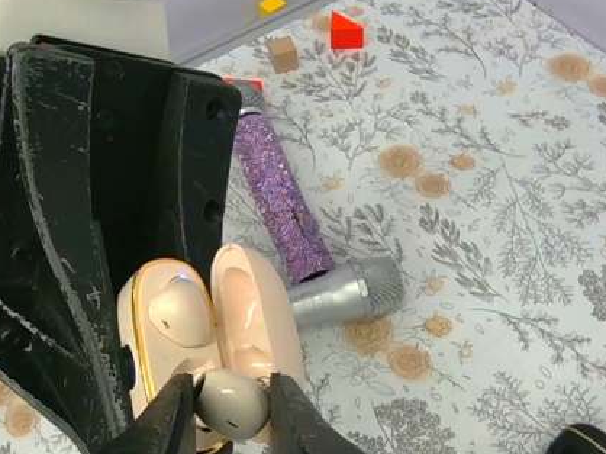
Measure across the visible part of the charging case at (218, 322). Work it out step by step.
Actual size ≈ 4.6 cm
Edges: (122, 341), (291, 308)
Size in the image = √((291 − 122)² + (341 − 308)²) = 172 px
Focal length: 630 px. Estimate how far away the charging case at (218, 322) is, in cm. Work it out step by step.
Depth = focal length × actual size / size in the image = 630 × 4.6 / 172 = 16.8 cm
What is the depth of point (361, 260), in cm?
47.9
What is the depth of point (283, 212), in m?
0.526
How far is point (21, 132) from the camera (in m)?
0.168
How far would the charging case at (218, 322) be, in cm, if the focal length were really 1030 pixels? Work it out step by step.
Depth = focal length × actual size / size in the image = 1030 × 4.6 / 172 = 27.5 cm
